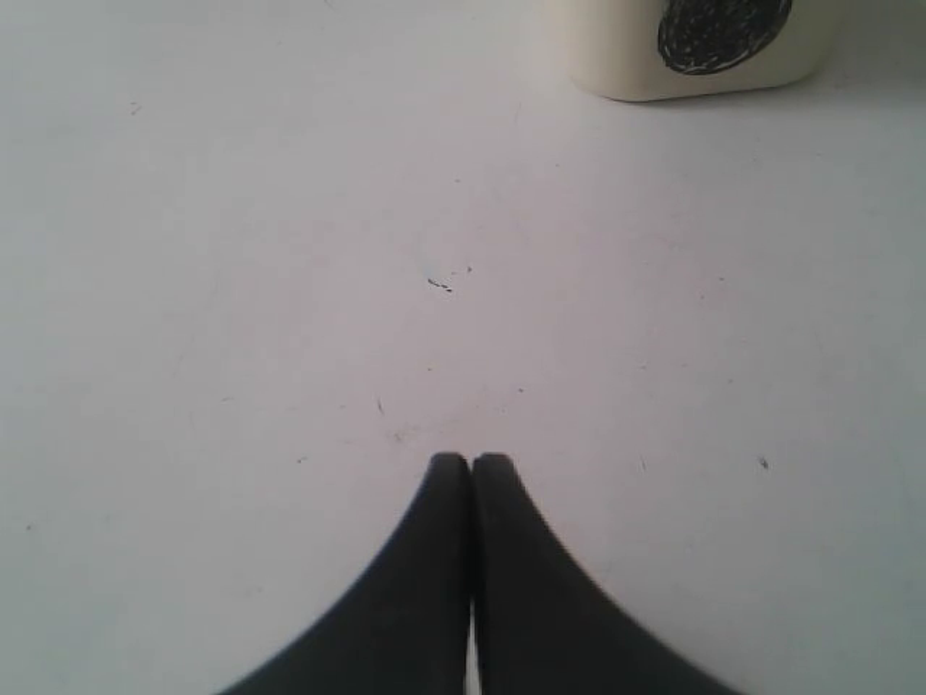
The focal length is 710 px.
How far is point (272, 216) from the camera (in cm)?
39.5
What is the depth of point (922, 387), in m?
0.288
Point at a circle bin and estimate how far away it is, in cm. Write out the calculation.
Location: (695, 44)
Edges: (566, 50), (829, 50)
Span in pixels = 829 − 566 = 263 px
Actual span ≈ 16.3 cm
Depth = focal length × actual span ÷ span in pixels = 710 × 16.3 ÷ 263 = 44.0 cm
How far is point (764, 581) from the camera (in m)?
0.234
